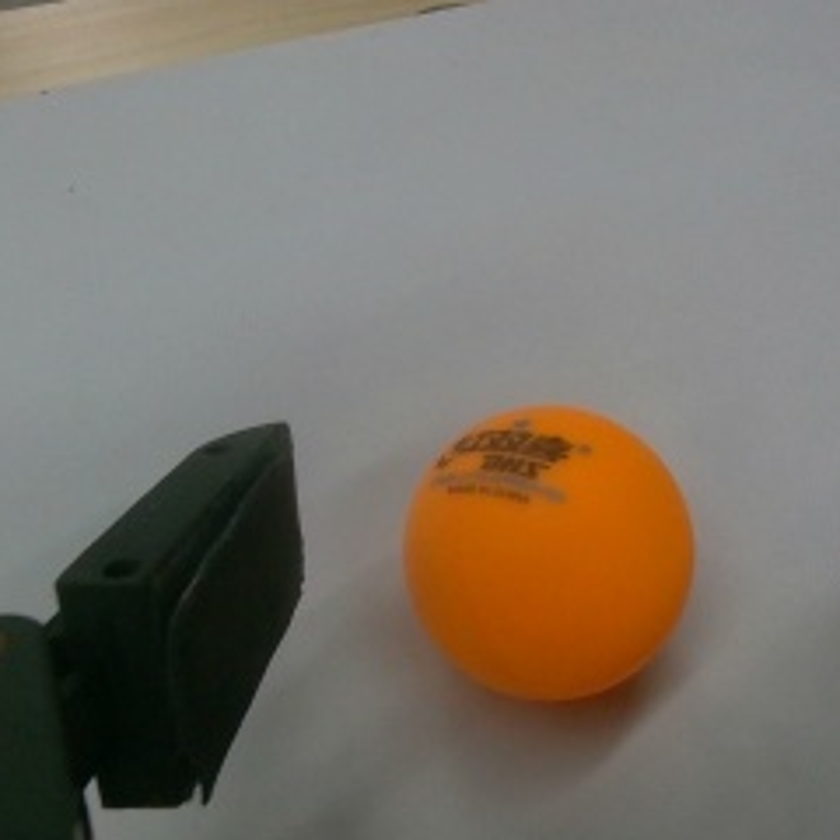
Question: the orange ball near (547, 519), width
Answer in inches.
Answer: 1.4 in.

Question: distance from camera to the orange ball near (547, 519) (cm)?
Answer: 9.0 cm.

